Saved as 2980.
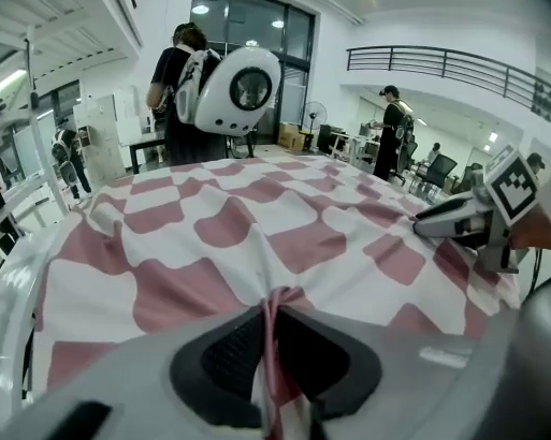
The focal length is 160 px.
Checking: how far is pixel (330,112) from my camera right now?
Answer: about 4.69 m
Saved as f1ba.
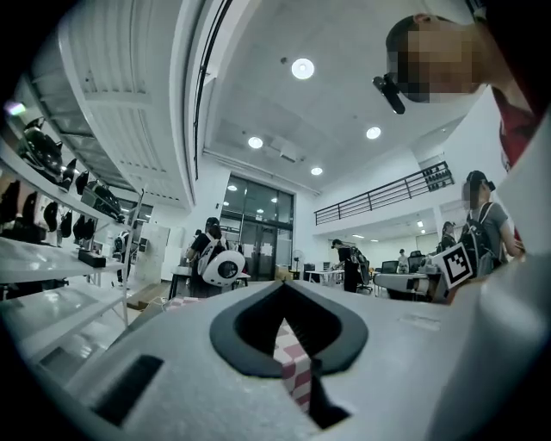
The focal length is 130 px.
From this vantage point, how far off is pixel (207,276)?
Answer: about 1.03 m
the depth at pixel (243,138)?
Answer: about 4.66 m
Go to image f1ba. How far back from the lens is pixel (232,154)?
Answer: about 5.12 m
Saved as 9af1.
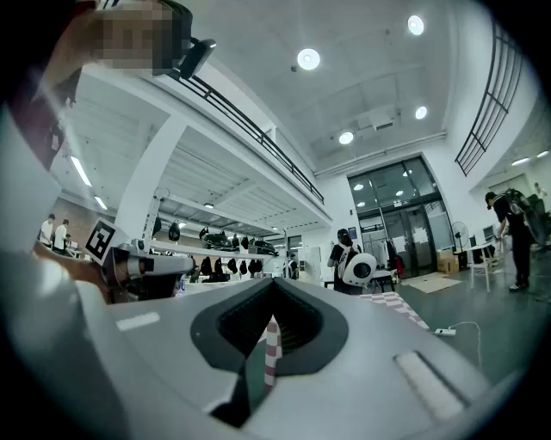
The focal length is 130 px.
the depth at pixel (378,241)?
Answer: about 3.78 m
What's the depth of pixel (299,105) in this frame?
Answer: about 3.32 m
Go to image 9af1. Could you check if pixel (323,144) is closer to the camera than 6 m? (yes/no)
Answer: yes
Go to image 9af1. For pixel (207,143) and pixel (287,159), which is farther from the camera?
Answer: pixel (287,159)
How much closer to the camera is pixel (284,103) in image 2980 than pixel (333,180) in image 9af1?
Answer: 1.09 m
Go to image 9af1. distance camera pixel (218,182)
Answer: about 2.53 m
